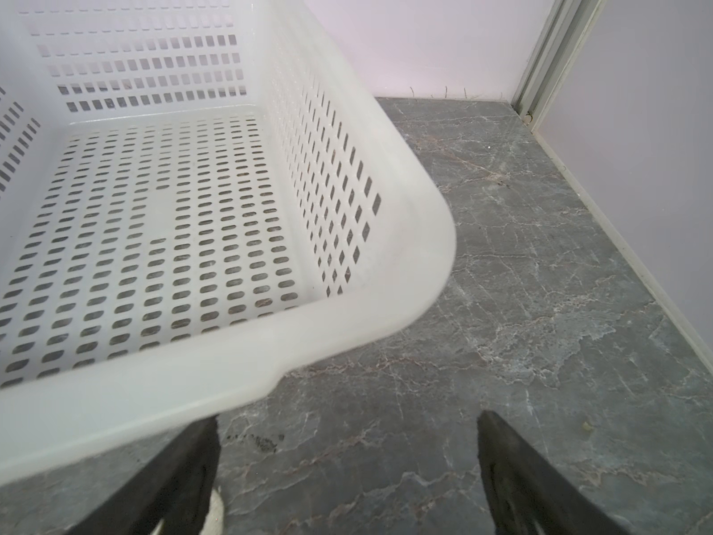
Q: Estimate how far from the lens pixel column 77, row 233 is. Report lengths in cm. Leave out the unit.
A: 20.4
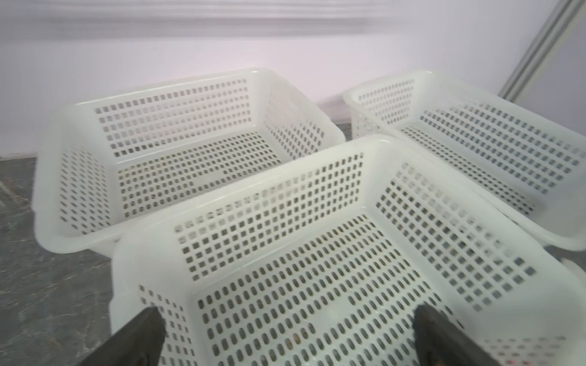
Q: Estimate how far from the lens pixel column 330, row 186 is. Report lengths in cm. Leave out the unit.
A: 34.5
